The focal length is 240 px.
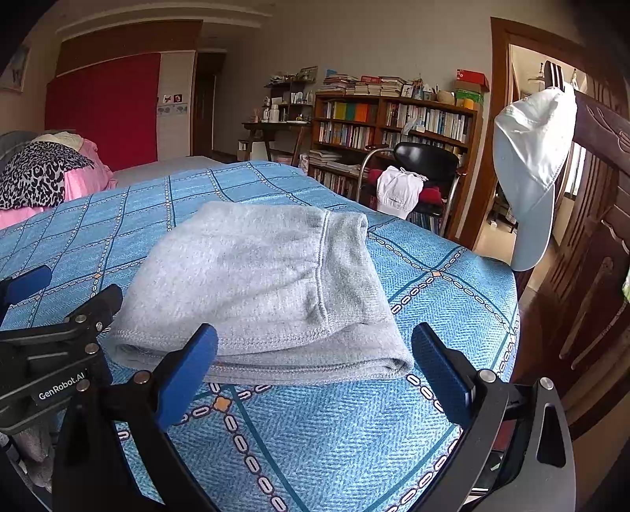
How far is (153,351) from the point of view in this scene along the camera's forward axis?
134 mm

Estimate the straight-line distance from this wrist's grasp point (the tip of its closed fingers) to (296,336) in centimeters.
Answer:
2.7

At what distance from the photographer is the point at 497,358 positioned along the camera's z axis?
162mm

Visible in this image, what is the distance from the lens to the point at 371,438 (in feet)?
0.404

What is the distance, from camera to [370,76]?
162.8 centimetres

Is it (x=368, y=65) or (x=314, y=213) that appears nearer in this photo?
(x=314, y=213)

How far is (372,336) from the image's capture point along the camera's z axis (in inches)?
6.45

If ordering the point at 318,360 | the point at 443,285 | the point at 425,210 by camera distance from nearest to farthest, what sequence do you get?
the point at 318,360
the point at 443,285
the point at 425,210

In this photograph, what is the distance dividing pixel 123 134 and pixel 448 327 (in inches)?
146.28

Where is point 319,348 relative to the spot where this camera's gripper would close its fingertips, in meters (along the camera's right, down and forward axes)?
(0.004, 0.023, 0.022)

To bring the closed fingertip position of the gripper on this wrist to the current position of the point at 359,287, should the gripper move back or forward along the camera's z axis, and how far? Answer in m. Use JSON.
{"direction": "forward", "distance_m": 0.046}

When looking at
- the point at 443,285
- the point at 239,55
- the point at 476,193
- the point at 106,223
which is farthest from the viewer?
the point at 239,55

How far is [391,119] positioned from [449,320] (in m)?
2.004

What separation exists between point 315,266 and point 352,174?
207.4 cm

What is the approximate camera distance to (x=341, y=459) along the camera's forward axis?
11.1cm

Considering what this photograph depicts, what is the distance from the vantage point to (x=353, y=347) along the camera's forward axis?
15.1cm

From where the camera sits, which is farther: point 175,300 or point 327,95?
point 327,95

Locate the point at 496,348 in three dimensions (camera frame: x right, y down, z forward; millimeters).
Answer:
(175, 86, 169)

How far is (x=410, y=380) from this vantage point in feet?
0.515

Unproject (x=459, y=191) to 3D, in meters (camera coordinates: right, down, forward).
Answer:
(1.056, -0.477, 1.466)

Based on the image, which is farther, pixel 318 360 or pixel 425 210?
pixel 425 210

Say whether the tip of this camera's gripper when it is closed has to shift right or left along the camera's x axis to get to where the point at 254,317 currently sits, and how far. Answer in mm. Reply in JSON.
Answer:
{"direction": "left", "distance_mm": 40}

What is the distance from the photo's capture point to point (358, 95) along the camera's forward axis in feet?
5.824

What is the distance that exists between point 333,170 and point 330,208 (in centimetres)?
196.9

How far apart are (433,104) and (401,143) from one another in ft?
1.658

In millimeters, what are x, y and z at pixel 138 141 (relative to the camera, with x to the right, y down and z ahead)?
(-2356, -1573, 2378)

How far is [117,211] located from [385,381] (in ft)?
2.018
